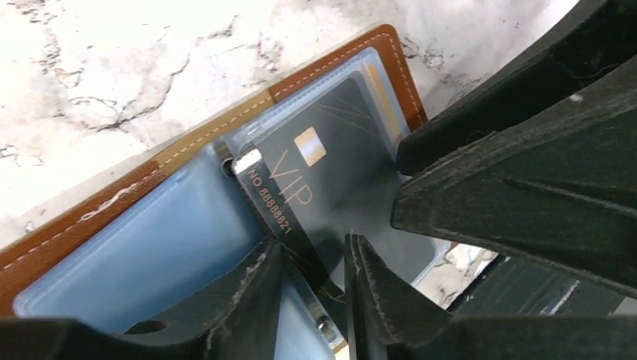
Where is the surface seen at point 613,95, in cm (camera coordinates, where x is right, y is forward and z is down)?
(6.7, 9.5, -1.9)

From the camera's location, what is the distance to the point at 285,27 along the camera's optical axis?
147 millimetres

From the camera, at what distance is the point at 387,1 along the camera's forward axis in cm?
16.8

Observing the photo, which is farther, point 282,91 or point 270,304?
point 282,91

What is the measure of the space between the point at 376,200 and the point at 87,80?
10.2 cm

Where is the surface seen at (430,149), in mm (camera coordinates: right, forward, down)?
(41, 157, -11)

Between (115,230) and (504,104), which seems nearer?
(115,230)

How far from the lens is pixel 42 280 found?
0.111 meters

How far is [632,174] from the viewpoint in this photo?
0.107 m

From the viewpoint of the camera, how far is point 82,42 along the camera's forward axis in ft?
0.383

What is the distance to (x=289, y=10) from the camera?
5.77 inches

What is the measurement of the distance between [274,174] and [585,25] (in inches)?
4.22

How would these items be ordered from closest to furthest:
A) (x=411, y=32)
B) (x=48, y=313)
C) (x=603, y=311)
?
(x=48, y=313) → (x=411, y=32) → (x=603, y=311)

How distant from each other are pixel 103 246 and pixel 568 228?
0.126 metres

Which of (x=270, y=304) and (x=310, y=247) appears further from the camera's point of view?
(x=310, y=247)

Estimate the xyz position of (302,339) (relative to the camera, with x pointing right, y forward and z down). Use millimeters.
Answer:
(-6, 153, 56)

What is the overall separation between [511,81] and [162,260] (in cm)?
12.1

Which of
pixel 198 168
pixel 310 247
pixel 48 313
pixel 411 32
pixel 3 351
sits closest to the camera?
pixel 3 351

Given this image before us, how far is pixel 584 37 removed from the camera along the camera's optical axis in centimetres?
13.2

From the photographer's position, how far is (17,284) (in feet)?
0.369

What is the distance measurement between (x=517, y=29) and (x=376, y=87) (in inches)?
3.97

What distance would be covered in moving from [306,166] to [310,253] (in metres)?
0.031

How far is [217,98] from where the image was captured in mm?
138
